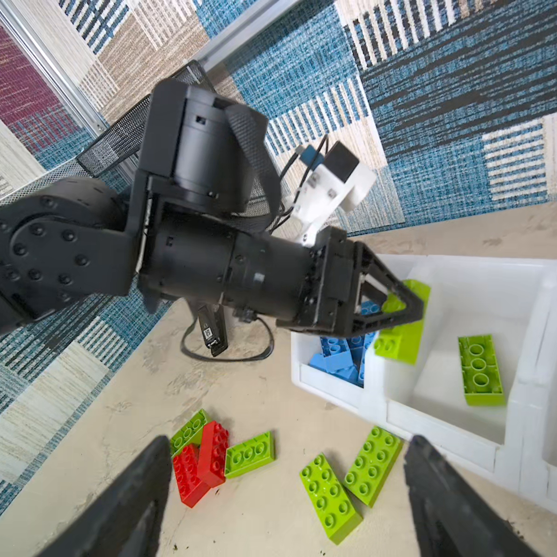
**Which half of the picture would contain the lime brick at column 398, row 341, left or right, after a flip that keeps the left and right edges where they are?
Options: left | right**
right

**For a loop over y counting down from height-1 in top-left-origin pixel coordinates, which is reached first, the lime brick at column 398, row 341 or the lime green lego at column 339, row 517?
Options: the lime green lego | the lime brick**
the lime green lego

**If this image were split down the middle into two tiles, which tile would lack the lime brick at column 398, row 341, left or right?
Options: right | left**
left

